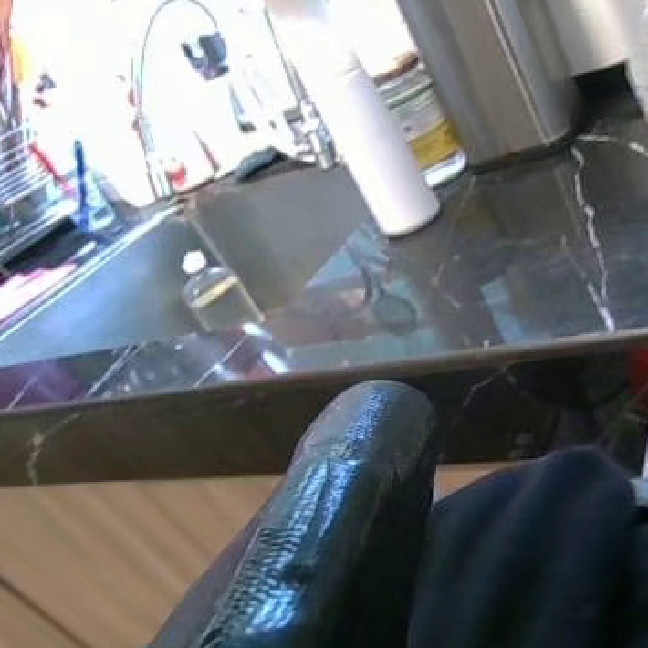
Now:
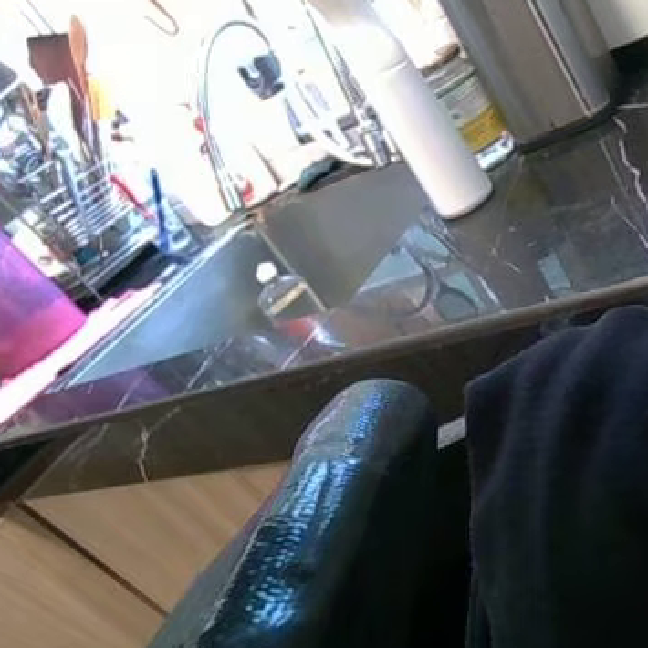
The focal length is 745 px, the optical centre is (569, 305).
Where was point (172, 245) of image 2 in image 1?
[92, 223]
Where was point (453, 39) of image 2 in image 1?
[412, 48]
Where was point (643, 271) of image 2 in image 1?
[589, 326]
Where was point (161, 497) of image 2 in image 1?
[57, 504]
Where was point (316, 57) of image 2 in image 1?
[265, 44]
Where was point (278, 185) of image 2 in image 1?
[214, 171]
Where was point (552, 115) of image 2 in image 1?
[508, 139]
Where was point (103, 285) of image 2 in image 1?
[10, 260]
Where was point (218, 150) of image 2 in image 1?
[148, 130]
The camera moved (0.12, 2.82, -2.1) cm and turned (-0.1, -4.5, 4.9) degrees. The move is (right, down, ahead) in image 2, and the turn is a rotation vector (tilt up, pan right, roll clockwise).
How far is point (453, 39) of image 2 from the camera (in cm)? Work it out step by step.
Match in image 1: (412, 48)
Lens distortion: small
Corrected for the turn = (412, 48) rotated by (0.1, 4.5, -4.9) degrees = (451, 62)
Shift in y = 62 - 39 = 23 px
Pixels from centre = 62 - 305 = -243 px
Depth = (focal length · move down - pixels from centre · move ahead) / shift = (745 · 2.82 - (-243) · (-2.1)) / 23 = (2100.9 - 510.3) / 23 = 1590.6 / 23 = 69.2 cm
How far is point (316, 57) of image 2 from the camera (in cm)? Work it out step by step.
Match in image 1: (265, 44)
Lens distortion: small
Corrected for the turn = (265, 44) rotated by (0.1, 4.5, -4.9) degrees = (311, 74)
Shift in y = 74 - 57 = 17 px
Pixels from centre = 74 - 305 = -231 px
Depth = (focal length · move down - pixels from centre · move ahead) / shift = (745 · 2.82 - (-231) · (-2.1)) / 17 = (2100.9 - 485.1) / 17 = 1615.8 / 17 = 95.0 cm
